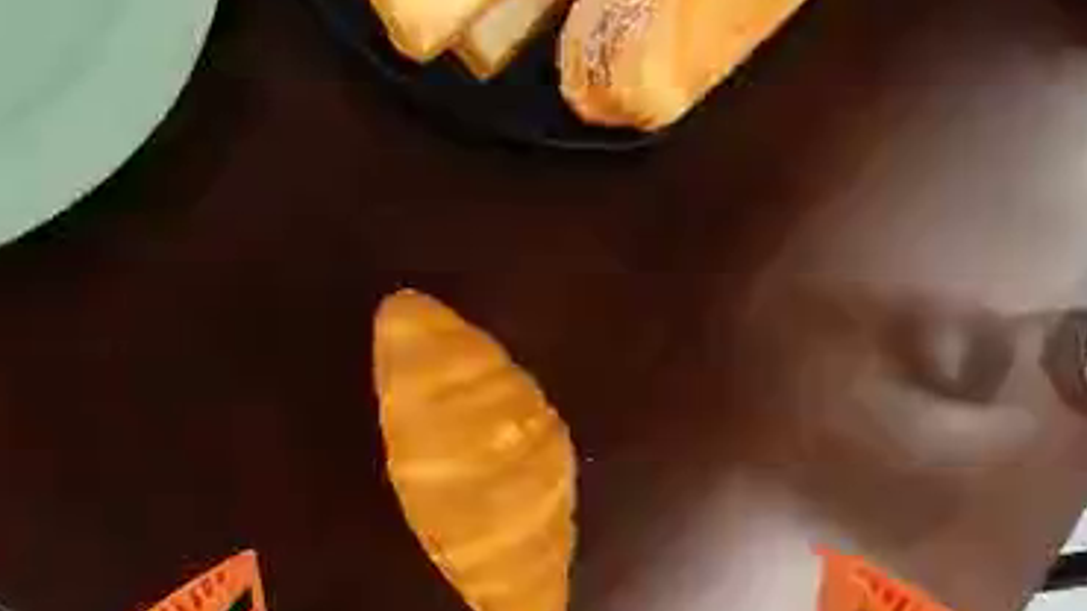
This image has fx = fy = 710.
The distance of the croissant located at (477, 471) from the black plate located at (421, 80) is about 5.7 inches.
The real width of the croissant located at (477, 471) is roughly 2.6 inches.
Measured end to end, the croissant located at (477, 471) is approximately 5.1 inches.
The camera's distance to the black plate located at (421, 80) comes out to 10.3 inches.
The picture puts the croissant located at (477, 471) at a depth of 9.5 inches.
